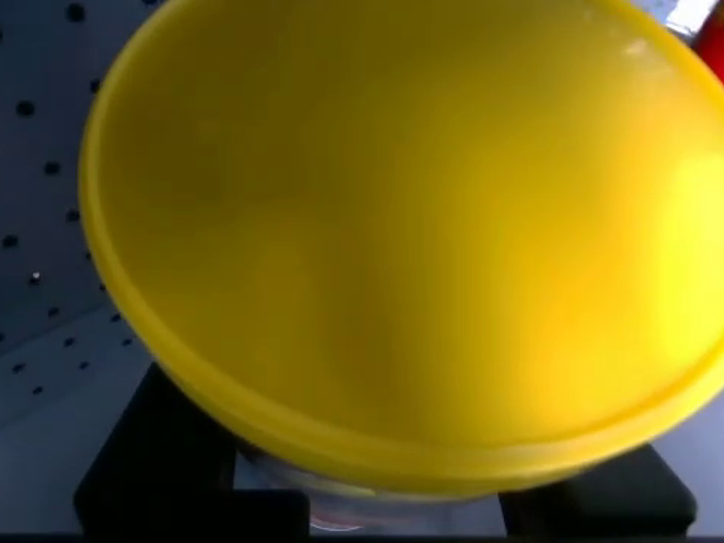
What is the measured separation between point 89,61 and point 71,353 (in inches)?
6.06

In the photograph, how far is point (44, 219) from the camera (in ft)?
0.689

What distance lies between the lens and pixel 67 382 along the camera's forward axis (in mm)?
259

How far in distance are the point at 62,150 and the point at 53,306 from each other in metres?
0.084

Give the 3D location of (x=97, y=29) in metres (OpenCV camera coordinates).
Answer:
(-0.104, -0.095, 0.184)

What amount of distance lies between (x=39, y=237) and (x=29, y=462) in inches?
4.68

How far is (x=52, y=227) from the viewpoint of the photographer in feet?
0.704

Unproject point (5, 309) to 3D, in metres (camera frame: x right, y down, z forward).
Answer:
(-0.169, 0.018, 0.218)

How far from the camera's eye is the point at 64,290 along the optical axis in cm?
23.6

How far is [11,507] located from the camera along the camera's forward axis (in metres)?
0.222

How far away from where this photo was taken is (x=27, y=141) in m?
0.188

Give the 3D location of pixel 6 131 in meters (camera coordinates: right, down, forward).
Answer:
(-0.139, -0.055, 0.181)

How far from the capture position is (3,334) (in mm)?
223

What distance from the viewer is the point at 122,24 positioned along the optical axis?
0.186 meters

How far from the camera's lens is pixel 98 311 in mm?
255
